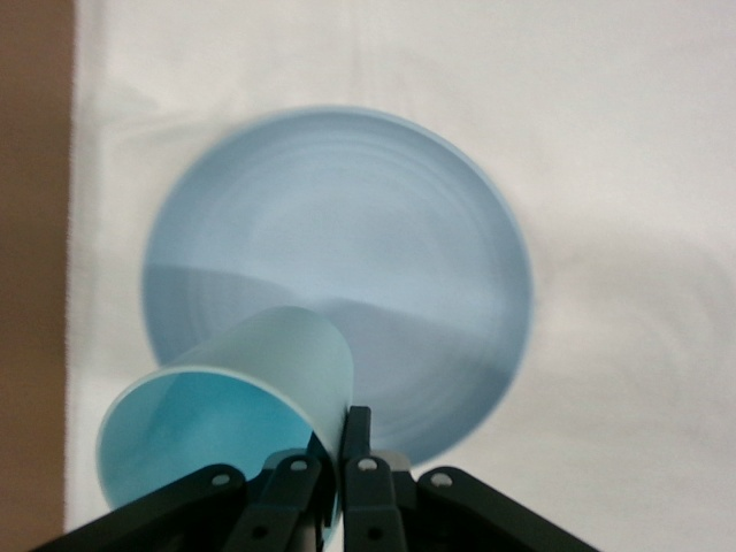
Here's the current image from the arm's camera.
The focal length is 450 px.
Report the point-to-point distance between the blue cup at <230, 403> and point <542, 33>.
217 millimetres
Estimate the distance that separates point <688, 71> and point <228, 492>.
260 millimetres
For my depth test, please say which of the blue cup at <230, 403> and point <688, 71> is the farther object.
point <688, 71>
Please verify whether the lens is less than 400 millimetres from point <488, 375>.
yes
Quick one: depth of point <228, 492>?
106 millimetres
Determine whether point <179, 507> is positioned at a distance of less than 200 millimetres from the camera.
yes
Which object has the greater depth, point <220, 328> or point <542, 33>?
point <220, 328>
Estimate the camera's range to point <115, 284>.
247 millimetres
